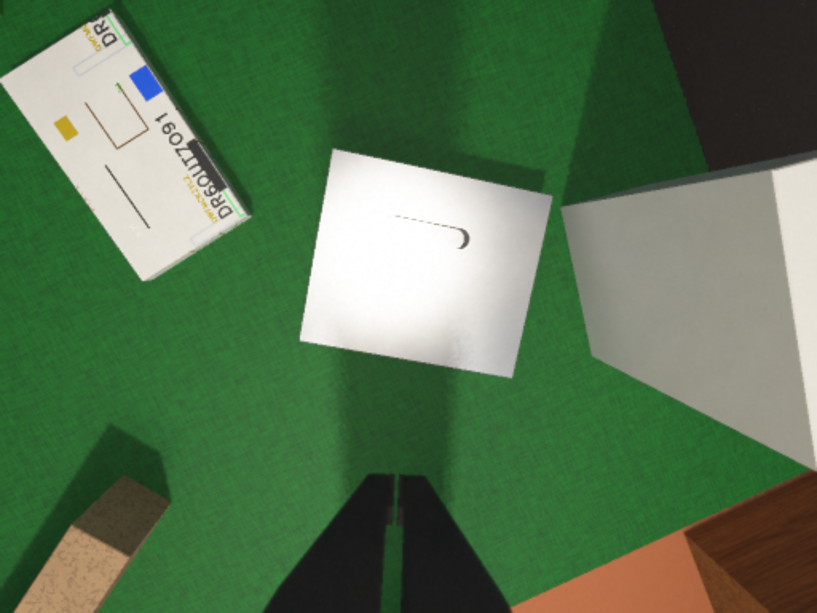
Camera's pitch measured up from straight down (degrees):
8°
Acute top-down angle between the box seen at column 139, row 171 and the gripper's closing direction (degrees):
55°
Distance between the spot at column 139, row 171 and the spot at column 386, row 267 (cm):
20.4 cm
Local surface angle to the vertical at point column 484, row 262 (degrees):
90°
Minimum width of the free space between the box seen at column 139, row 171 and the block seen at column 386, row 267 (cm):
5.8 cm
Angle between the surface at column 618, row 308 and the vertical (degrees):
0°
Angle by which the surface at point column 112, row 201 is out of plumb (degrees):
90°
